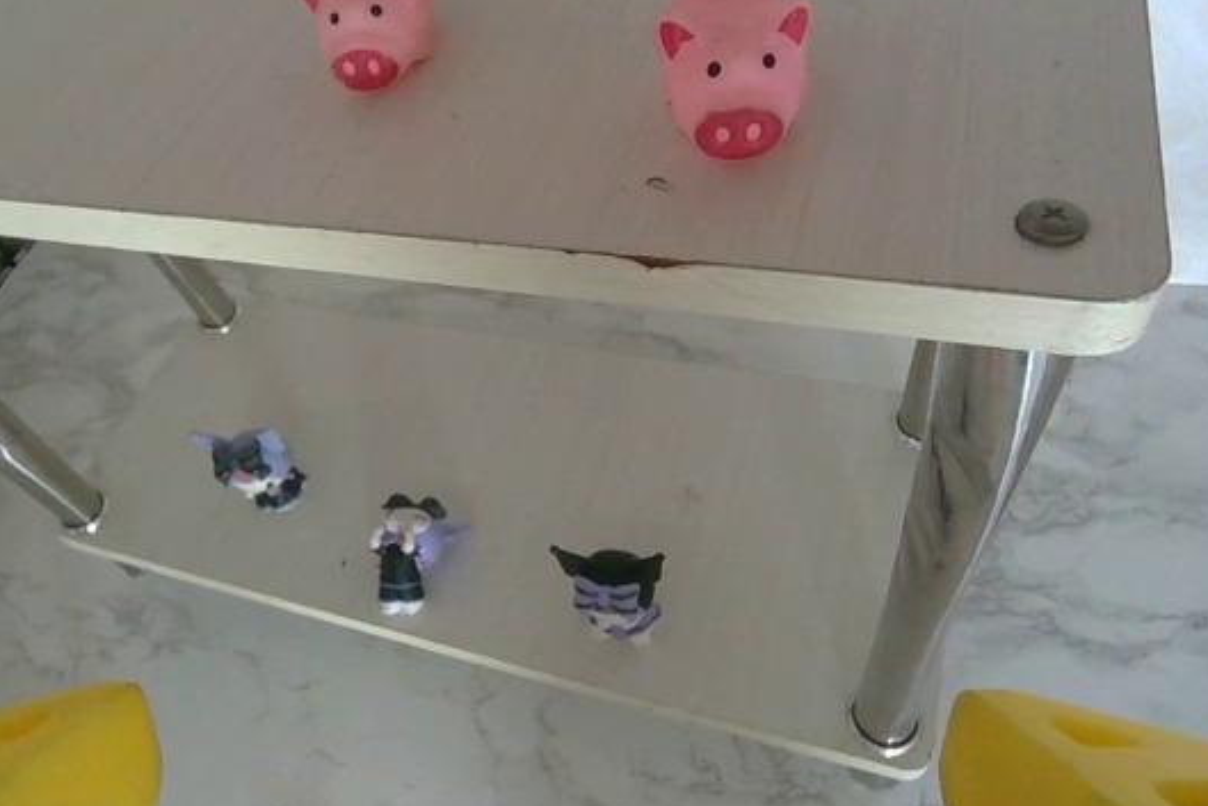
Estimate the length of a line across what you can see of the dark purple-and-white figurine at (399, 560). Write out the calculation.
True size ≈ 5.7 cm
Endpoints: (379, 598), (435, 498)
Size in pixels = sqrt((435 - 379)^2 + (598 - 498)^2) = 115 px
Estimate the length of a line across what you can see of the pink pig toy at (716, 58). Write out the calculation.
True size ≈ 2.9 cm
Endpoints: (665, 55), (804, 65)
Size in pixels = sqrt((804 - 665)^2 + (65 - 55)^2) = 139 px
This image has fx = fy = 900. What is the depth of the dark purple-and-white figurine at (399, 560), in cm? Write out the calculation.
Depth = focal length * true size / size in pixels = 900 * 5.7 / 115 = 44.6 cm
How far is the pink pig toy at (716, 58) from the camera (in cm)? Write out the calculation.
Depth = focal length * true size / size in pixels = 900 * 2.9 / 139 = 18.8 cm
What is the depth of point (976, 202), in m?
0.176
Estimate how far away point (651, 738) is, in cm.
46.4
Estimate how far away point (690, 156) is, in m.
0.202
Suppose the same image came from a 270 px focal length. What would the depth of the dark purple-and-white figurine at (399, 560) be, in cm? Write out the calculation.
Depth = focal length * true size / size in pixels = 270 * 5.7 / 115 = 13.4 cm
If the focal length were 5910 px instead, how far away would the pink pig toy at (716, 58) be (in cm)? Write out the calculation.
Depth = focal length * true size / size in pixels = 5910 * 2.9 / 139 = 123.3 cm
